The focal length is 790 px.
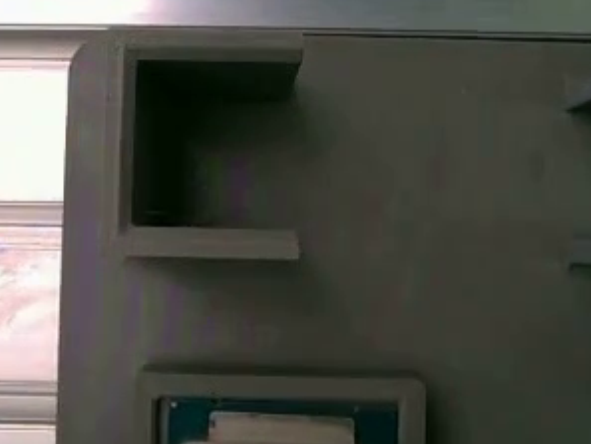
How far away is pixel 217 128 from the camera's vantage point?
171mm

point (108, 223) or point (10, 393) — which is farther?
point (10, 393)

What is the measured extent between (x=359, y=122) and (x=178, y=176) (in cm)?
4.1

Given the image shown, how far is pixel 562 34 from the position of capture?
0.603 ft

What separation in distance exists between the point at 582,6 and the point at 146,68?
0.344 ft

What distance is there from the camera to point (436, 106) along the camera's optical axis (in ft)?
0.57

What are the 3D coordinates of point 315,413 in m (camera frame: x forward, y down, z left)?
(0.158, 0.038, -0.004)

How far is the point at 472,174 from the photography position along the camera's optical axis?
17.4cm

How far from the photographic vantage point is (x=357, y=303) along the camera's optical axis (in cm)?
17.2

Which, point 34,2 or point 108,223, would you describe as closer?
point 108,223

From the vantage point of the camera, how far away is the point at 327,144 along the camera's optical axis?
0.17m

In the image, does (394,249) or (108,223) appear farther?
(394,249)

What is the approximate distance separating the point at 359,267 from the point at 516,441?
0.05 metres

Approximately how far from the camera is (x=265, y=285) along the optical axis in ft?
0.56

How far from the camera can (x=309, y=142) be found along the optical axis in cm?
17.2

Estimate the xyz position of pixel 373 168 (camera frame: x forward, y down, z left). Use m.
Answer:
(0.173, -0.012, -0.016)

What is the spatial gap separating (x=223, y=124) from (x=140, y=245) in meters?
0.05

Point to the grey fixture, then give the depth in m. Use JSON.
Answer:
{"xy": [492, 329], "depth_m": 0.174}
